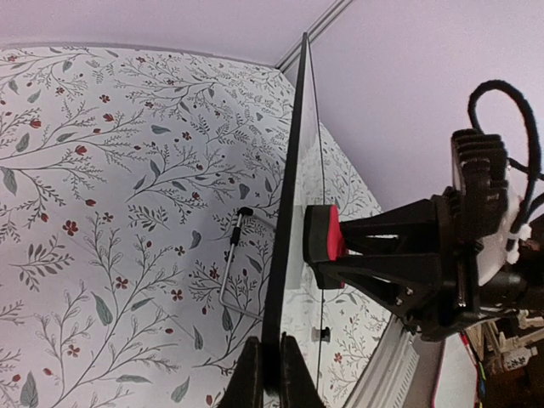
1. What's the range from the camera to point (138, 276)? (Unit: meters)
0.276 m
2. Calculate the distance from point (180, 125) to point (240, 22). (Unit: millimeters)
363 mm
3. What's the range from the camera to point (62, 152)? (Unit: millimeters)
281 mm
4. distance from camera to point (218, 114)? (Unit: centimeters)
51.8 cm
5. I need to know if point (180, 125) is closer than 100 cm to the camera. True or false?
true
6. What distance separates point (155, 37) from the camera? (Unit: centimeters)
50.8 cm
